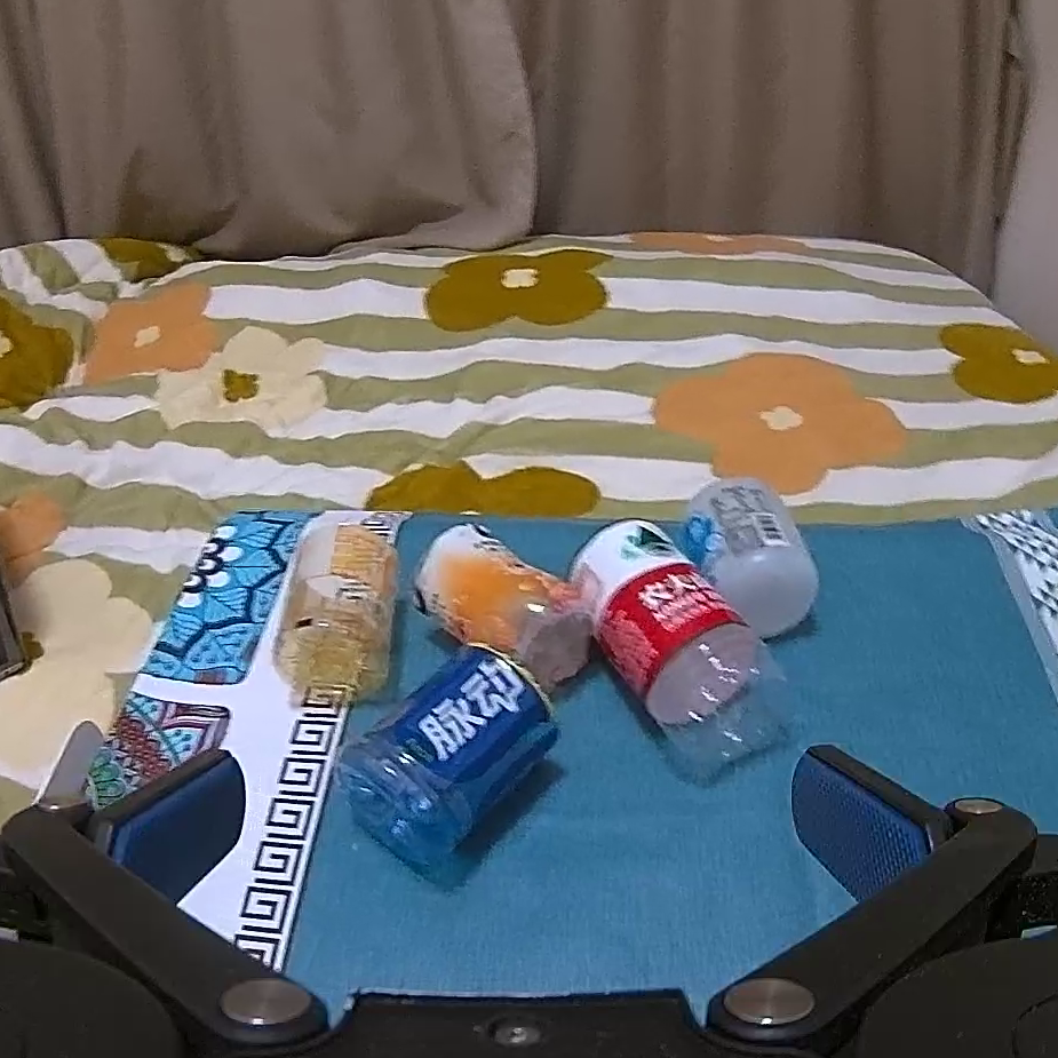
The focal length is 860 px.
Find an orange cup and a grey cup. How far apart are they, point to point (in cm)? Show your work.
Orange cup: at (502, 594), depth ≈ 41.2 cm
Grey cup: at (748, 554), depth ≈ 42.2 cm
Gap across the image ≈ 12.5 cm
Depth gap = 42.2 − 41.2 = 1.0 cm
Distance = √(gap across the image² + depth gap²) = √(12.5² + 1.0²) = 12.5 cm
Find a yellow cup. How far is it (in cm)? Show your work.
Pixel: (339, 617)
Edges: (282, 600), (395, 612)
Span in pixels = √((395 − 282)² + (612 − 600)²) = 114 px
True span ≈ 5.8 cm
Distance = focal length × true span ÷ span in pixels = 860 × 5.8 ÷ 114 = 43.8 cm
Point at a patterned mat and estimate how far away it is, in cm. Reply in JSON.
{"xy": [216, 685], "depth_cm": 44.7}
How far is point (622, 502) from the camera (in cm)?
84.8
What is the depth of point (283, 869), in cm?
36.2
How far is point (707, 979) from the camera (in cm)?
31.4
